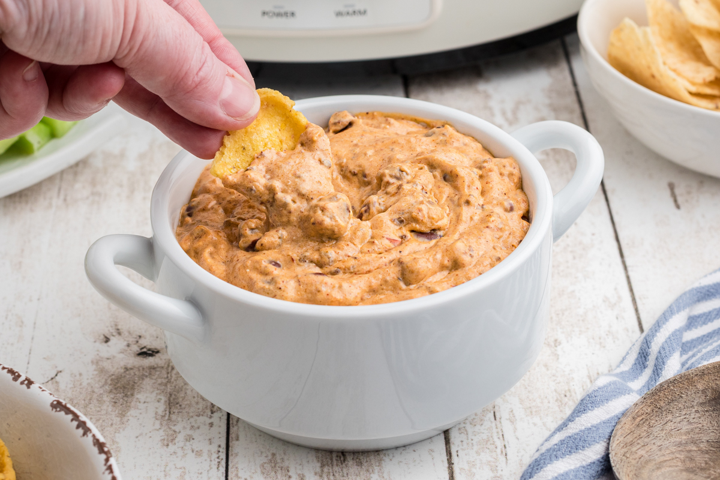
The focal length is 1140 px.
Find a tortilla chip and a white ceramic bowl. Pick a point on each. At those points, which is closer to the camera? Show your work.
Tortilla chip: pixel (260, 134), depth ~ 35.9 cm
White ceramic bowl: pixel (355, 344), depth ~ 31.5 cm
Depths: 31.5 < 35.9
Closer: white ceramic bowl
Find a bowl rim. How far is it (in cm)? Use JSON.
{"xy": [378, 308], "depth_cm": 31.1}
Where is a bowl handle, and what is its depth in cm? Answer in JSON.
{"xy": [134, 292], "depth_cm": 32.5}
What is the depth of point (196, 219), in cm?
35.9
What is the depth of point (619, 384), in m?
0.37
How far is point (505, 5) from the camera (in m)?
0.51
